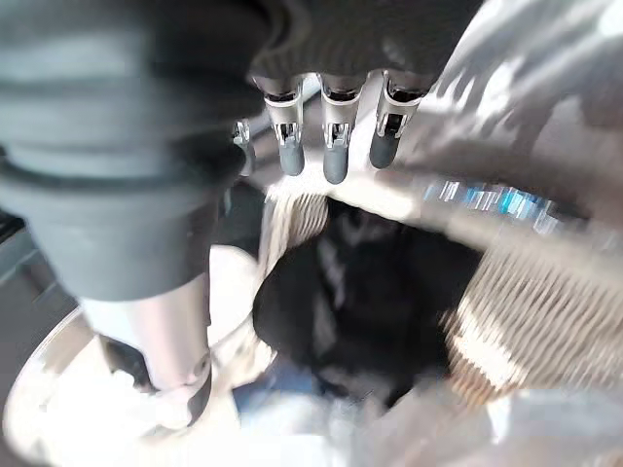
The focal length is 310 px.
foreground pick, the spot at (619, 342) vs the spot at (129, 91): the spot at (129, 91)
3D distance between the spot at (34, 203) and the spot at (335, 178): 6.1 inches
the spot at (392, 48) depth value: 2.8 inches
